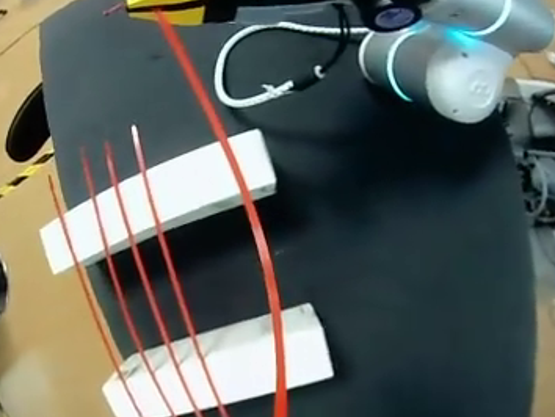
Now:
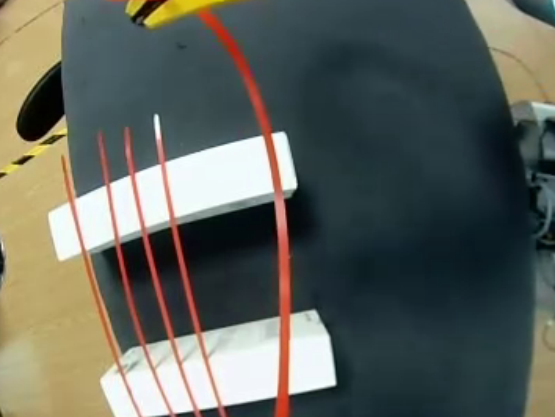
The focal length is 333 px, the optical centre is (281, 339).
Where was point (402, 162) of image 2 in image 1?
[384, 149]
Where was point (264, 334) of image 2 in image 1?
[259, 331]
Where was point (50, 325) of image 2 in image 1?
[57, 340]
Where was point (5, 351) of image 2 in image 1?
[14, 369]
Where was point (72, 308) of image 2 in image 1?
[77, 321]
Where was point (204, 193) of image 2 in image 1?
[186, 197]
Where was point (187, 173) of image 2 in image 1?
[168, 179]
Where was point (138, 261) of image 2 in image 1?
[131, 269]
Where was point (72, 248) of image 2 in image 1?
[65, 262]
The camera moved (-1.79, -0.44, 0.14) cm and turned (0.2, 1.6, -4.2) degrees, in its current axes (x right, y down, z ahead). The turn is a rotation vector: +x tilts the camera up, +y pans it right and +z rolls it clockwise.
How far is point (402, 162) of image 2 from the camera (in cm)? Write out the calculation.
Match in image 1: (384, 149)
Lens distortion: too large to triangulate
Depth by eye ≈ 39.0 cm
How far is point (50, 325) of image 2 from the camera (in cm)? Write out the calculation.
Match in image 1: (57, 340)
Lens distortion: too large to triangulate
Depth by eye ≈ 122.3 cm
